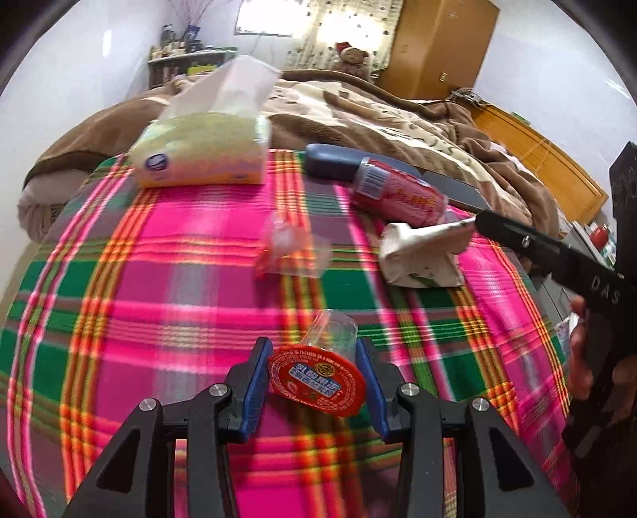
Operator: So is the spot at pixel (299, 355) further from the camera than 6.8 inches, would you say? Answer yes or no.
Robot: no
Operator: So is the spot at pixel (375, 94) further from the camera than 20 inches, would you say? Answer yes or no.
Robot: yes
Operator: So is the spot at pixel (256, 482) further from the camera than 2 inches, would you say? Answer yes or no.
Robot: yes
Operator: So is the spot at pixel (159, 372) further from the camera than 3 inches, would you say? Answer yes or no.
Robot: yes
Operator: So is the spot at pixel (208, 285) further from the camera than 10 inches, would you say? Answer yes or no.
Robot: no
Operator: So is the spot at pixel (289, 265) further from the camera than 3 inches, would you say? Answer yes or no.
Robot: yes
